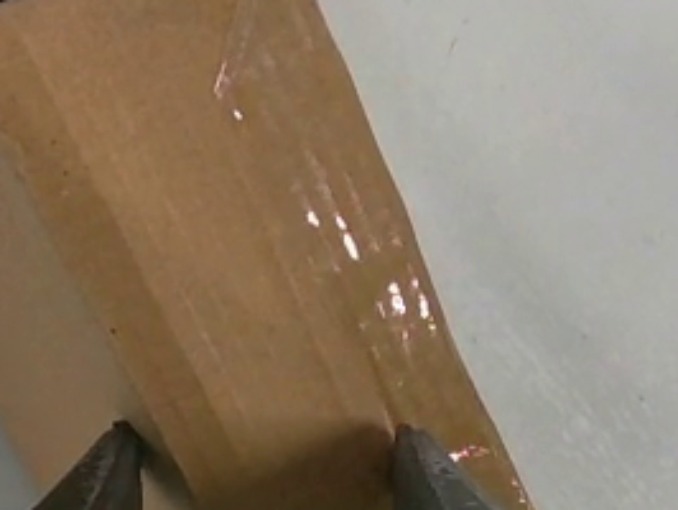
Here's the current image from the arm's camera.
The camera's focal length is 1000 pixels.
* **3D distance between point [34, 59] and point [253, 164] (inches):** 1.3
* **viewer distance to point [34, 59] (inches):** 4.8
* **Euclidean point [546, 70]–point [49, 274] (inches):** 7.7
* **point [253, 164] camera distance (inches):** 5.5
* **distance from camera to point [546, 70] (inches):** 11.5
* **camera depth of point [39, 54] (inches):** 4.9
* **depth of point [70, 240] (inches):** 5.0
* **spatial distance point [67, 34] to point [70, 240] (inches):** 1.0
